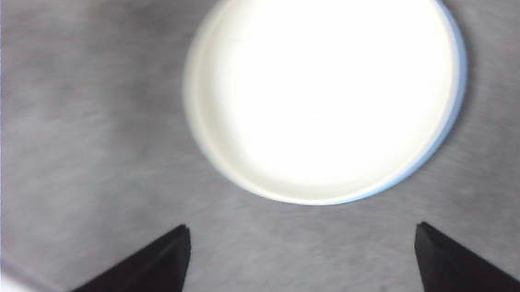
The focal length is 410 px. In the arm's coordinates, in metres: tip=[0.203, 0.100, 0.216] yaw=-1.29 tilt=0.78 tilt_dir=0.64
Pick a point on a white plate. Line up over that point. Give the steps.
White plate: at (323, 76)
Where the gripper would land: (389, 267)
Offset right in the image ≈ -0.044 m
Offset up in the image ≈ 0.152 m
Image right, in the arm's axes = (cos(yaw), sin(yaw)) = (cos(-1.29), sin(-1.29)) = (0.277, -0.961)
Image up, in the arm's axes = (-sin(yaw), cos(yaw)) = (0.961, 0.277)
Move = offset right × image right + offset up × image up = -0.044 × (0.277, -0.961) + 0.152 × (0.961, 0.277) = (0.134, 0.084) m
New position = tip + move = (0.203, 0.100) + (0.134, 0.084) = (0.337, 0.184) m
Length of the move = √(0.134² + 0.084²) = 0.158 m
Lined up before moving (within 0.02 m)? 0.158 ≥ 0.02, so no
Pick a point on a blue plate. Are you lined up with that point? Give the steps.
Blue plate: at (454, 89)
Where the gripper would land: (389, 267)
Offset right in the image ≈ 0.056 m
Offset up in the image ≈ 0.122 m
Image right, in the arm's axes = (cos(yaw), sin(yaw)) = (cos(-1.29), sin(-1.29)) = (0.277, -0.961)
Image up, in the arm's axes = (-sin(yaw), cos(yaw)) = (0.961, 0.277)
Move = offset right × image right + offset up × image up = 0.056 × (0.277, -0.961) + 0.122 × (0.961, 0.277) = (0.133, -0.020) m
New position = tip + move = (0.203, 0.100) + (0.133, -0.020) = (0.336, 0.080) m
Length of the move = √(0.133² + (-0.020)²) = 0.134 m
Lined up (within 0.02 m)? 0.134 ≥ 0.02, so no
